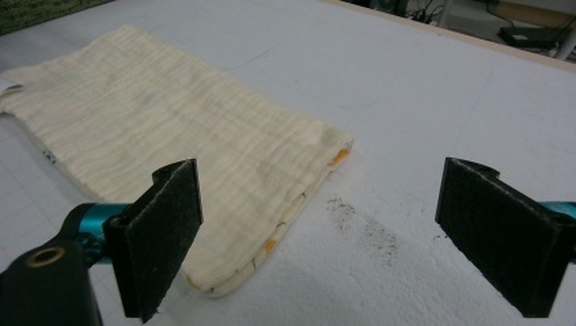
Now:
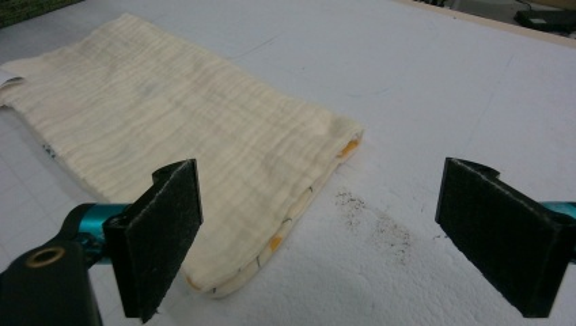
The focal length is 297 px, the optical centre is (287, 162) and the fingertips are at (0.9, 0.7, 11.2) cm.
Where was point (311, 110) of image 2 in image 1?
[304, 121]
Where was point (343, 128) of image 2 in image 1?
[334, 138]
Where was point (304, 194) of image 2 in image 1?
[298, 200]
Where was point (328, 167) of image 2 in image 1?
[320, 175]
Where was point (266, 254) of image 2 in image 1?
[262, 256]
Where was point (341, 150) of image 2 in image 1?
[332, 158]
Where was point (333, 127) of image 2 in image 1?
[325, 137]
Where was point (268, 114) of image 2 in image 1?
[263, 124]
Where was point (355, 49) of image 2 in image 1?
[345, 63]
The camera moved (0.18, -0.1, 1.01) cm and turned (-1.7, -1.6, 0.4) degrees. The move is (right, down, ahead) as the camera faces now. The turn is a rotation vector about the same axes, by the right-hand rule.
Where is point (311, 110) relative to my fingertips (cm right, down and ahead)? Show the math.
Match in image 1: (304, 121)
Lens distortion: small
Without the rotation = (304, 121) rotated by (1.7, 1.6, -0.4) degrees = (312, 112)
Disparity in y = 112 - 110 = 2 px, too small to triangulate
Depth: about 21.7 cm
Right of the camera = (x - centre x) * depth / focal length = (311 - 287) * 21.7 / 297 = 1.8 cm
Down from the camera = (y - centre y) * depth / focal length = (110 - 162) * 21.7 / 297 = -3.8 cm
From the fingertips = (right, down, depth) - fingertips = (1.8, -3.8, 21.7) - (0.9, 0.7, 11.2) = (0.9, -4.5, 10.5) cm
Between the fingers? no
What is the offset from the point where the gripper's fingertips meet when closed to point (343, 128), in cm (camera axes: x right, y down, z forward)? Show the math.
Match in image 1: (334, 138)
Lens distortion: small
Without the rotation = (334, 138) rotated by (1.7, 1.6, -0.4) degrees = (342, 129)
Disparity in x = 342 - 343 = -1 px, too small to triangulate
Depth: about 19.9 cm
Right of the camera = (x - centre x) * depth / focal length = (343 - 287) * 19.9 / 297 = 3.8 cm
Down from the camera = (y - centre y) * depth / focal length = (128 - 162) * 19.9 / 297 = -2.3 cm
From the fingertips = (right, down, depth) - fingertips = (3.8, -2.3, 19.9) - (0.9, 0.7, 11.2) = (2.9, -3.0, 8.7) cm
Between the fingers? no
